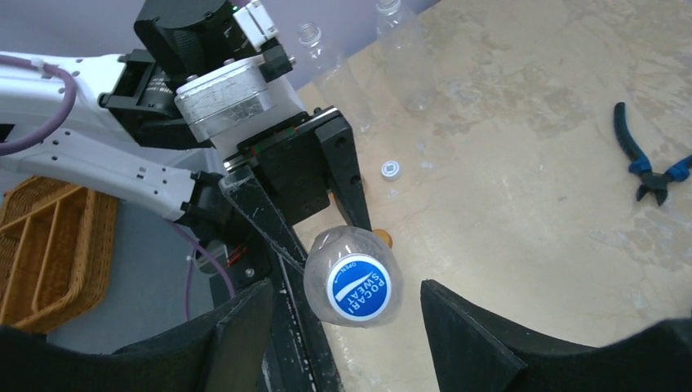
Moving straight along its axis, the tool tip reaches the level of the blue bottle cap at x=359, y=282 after 1.0 cm.
